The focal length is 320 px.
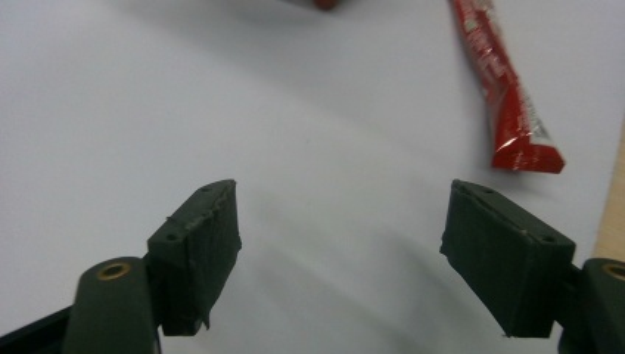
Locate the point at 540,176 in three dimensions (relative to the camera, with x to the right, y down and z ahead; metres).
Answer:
(0.098, 0.000, 0.137)

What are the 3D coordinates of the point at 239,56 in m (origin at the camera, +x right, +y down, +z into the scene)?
(-0.040, -0.066, 0.176)

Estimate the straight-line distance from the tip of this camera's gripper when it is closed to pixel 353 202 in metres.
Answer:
0.02

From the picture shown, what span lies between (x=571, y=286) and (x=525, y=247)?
0.034ft

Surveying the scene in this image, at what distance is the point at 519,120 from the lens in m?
0.12

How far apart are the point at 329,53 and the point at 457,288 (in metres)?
0.13

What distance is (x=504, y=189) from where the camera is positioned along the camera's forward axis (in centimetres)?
13.3

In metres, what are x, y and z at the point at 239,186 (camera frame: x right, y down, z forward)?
(-0.030, 0.004, 0.133)

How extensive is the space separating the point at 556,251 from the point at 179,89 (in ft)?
0.54

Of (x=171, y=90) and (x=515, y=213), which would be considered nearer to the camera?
(x=515, y=213)

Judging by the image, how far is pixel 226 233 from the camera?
0.08m

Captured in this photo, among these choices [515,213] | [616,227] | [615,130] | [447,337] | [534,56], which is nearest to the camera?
[515,213]

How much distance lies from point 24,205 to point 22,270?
2.8 cm

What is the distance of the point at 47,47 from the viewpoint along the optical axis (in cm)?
17.9

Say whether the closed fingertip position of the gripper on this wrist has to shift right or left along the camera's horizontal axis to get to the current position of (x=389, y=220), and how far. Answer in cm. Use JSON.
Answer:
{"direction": "right", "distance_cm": 2.2}

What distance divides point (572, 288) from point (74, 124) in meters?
0.19

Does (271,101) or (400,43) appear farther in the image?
(400,43)

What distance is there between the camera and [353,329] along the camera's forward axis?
0.10 m

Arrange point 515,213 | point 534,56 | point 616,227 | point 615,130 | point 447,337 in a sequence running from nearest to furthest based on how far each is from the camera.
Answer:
point 515,213, point 447,337, point 616,227, point 615,130, point 534,56

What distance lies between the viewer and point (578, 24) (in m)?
0.20

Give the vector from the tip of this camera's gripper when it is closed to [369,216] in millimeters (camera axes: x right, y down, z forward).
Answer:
(14, 9, 14)

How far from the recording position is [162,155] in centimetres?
14.1

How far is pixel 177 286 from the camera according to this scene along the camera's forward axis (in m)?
0.07

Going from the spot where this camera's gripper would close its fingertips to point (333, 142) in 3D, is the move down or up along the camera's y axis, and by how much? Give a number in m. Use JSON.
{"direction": "up", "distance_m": 0.022}

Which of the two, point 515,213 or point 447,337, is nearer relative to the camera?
point 515,213

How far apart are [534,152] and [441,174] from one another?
0.03 m

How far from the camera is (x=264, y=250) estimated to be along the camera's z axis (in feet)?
0.39
